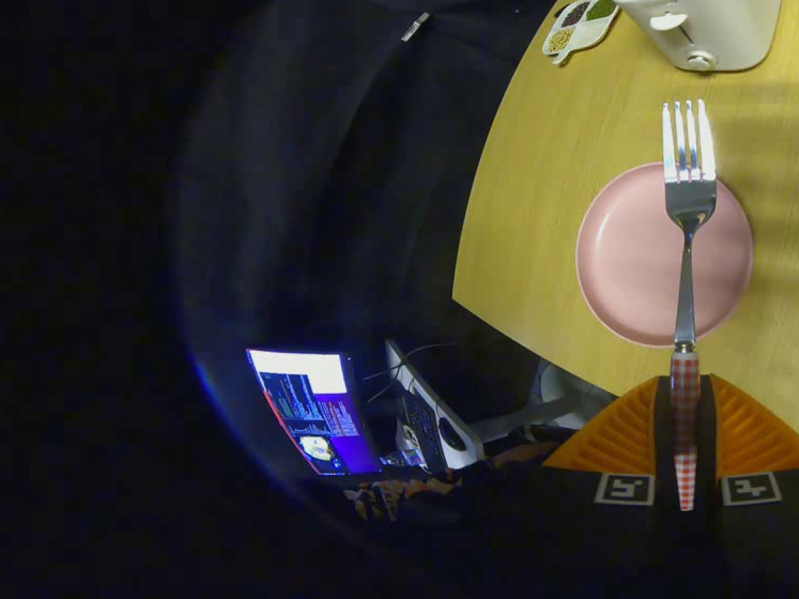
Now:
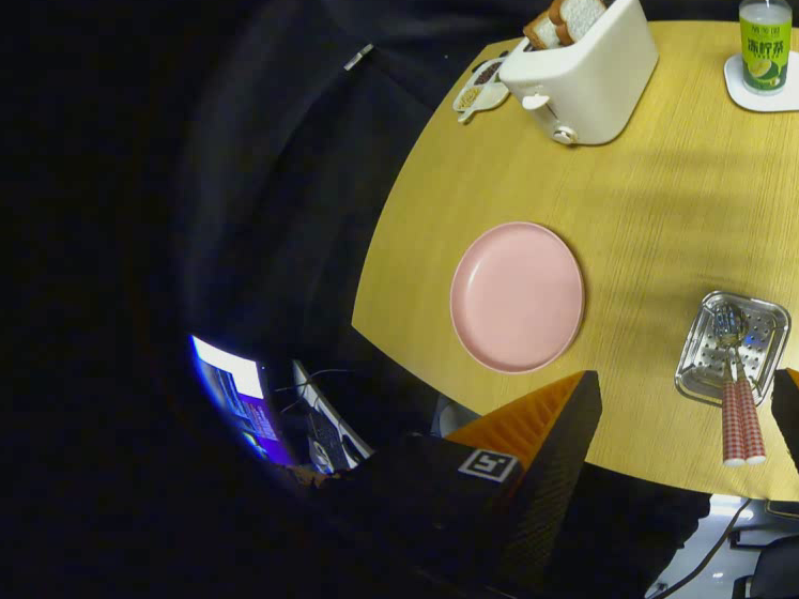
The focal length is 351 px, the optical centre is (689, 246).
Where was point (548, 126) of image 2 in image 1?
[677, 53]
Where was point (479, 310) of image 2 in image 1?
[611, 270]
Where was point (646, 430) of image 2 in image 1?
out of view
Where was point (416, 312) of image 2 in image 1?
[528, 277]
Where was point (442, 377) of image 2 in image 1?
[566, 352]
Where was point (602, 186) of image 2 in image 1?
[756, 117]
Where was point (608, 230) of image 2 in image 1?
[772, 167]
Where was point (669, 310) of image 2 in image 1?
out of view
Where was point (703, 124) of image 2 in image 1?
out of view
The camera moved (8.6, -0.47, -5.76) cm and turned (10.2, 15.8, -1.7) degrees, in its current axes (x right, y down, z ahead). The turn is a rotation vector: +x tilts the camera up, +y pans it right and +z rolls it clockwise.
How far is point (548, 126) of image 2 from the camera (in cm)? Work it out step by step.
Same point in image 1: (677, 53)
Lens distortion: too large to triangulate
Estimated depth ≈ 41.5 cm
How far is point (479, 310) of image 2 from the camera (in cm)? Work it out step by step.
Same point in image 1: (611, 270)
Lens distortion: too large to triangulate
Estimated depth ≈ 40.2 cm
